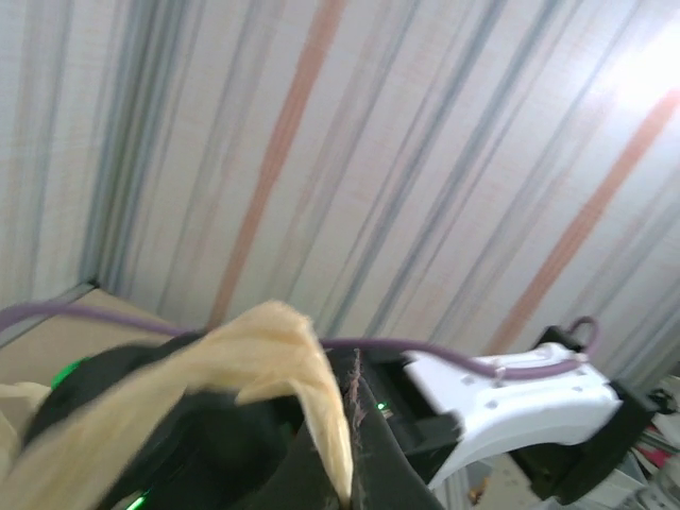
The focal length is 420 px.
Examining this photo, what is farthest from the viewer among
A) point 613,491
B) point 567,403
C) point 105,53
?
point 613,491

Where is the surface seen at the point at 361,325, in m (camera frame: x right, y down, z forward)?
(0.051, 0.144, 0.817)

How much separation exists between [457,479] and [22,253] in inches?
32.57

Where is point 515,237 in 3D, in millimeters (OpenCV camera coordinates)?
(313, -26, 717)

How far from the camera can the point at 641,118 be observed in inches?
24.54

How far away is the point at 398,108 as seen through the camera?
2.198ft

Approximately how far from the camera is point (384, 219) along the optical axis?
0.739 metres

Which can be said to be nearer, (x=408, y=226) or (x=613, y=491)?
(x=408, y=226)

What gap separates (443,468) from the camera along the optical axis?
212 millimetres

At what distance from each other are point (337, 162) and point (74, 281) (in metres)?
0.559

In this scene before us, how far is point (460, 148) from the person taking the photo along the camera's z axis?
678mm

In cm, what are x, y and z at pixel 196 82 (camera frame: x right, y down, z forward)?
(-23.7, -28.8, 69.8)

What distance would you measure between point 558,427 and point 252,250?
618mm

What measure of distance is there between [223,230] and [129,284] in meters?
0.248

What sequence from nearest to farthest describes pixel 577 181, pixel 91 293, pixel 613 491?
1. pixel 577 181
2. pixel 91 293
3. pixel 613 491

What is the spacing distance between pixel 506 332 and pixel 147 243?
71.7cm

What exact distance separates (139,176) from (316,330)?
447mm

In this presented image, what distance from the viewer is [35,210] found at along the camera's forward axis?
2.034 feet

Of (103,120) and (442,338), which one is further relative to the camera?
(442,338)

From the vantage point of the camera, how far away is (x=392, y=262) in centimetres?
76.5

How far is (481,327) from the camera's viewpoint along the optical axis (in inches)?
30.88

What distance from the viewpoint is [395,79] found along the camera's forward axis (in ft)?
2.148

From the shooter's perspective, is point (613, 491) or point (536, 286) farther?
point (613, 491)
